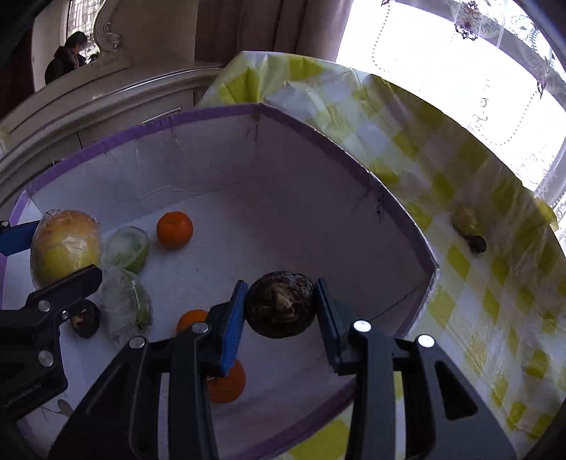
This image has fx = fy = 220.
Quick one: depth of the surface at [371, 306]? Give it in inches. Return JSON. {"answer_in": 7.2}
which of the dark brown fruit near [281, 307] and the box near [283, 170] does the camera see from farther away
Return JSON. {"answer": "box"}
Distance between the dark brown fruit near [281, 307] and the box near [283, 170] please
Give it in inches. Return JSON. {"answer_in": 7.0}
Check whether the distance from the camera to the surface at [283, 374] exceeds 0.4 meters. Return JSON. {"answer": false}
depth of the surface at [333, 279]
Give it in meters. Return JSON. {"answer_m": 0.224}
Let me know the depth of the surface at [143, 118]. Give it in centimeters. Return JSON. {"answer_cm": 34.4}
